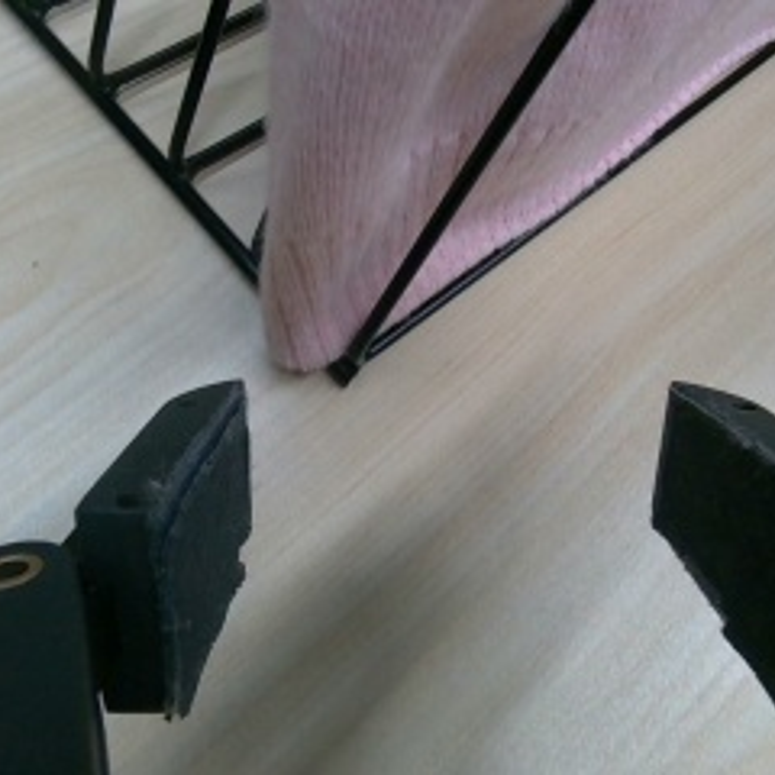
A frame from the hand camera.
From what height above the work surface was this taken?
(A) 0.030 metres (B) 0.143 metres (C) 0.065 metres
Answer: (B) 0.143 metres
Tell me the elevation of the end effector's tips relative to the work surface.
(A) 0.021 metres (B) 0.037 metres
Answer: (B) 0.037 metres
